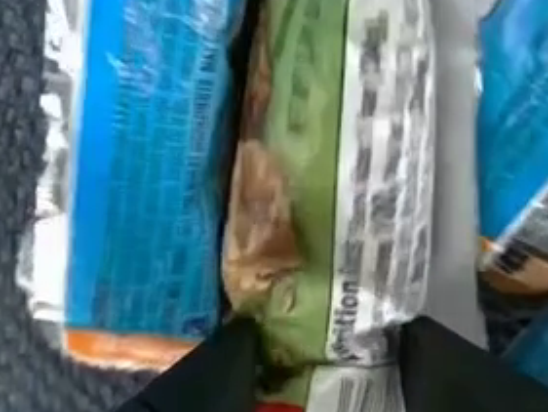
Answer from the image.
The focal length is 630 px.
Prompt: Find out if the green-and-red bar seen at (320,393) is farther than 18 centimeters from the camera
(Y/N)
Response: N

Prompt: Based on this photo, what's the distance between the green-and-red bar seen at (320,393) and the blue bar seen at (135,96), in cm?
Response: 5.3 centimeters

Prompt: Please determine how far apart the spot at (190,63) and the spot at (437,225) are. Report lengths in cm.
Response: 4.6 centimeters

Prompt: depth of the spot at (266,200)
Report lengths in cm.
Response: 9.6 centimeters

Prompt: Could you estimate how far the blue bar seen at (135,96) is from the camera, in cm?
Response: 9.6 centimeters

